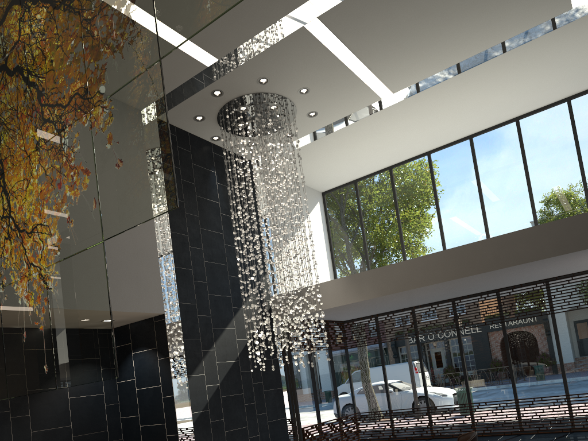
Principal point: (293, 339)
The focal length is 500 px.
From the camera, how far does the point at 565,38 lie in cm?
716

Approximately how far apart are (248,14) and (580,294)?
704 cm

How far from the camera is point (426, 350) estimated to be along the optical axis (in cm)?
1040

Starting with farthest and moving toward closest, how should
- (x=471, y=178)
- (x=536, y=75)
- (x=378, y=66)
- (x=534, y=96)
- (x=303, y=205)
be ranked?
(x=303, y=205) → (x=471, y=178) → (x=534, y=96) → (x=536, y=75) → (x=378, y=66)

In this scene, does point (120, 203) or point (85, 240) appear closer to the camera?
point (120, 203)

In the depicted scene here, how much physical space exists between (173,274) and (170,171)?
5887 millimetres

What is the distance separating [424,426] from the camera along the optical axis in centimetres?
1044

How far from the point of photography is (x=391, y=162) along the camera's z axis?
10630mm

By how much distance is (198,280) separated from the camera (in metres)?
7.94

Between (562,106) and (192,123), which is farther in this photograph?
(562,106)

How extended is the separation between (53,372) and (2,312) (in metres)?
0.55

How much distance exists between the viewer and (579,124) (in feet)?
28.8

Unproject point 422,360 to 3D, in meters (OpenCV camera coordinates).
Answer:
(2.72, 0.44, 10.45)

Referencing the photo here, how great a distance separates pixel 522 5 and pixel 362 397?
24.9 ft

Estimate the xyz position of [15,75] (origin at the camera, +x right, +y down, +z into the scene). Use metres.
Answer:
(-1.37, -1.30, 2.43)

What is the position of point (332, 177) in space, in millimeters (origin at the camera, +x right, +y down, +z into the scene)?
(863, -3602, 11028)

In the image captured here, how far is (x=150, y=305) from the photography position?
706 cm

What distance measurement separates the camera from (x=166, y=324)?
23.8 ft

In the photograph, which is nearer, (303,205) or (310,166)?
(310,166)

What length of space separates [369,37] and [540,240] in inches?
143

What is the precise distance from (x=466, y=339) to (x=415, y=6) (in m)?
5.94

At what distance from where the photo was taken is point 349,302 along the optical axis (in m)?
8.82

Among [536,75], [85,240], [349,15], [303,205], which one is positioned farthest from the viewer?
[303,205]
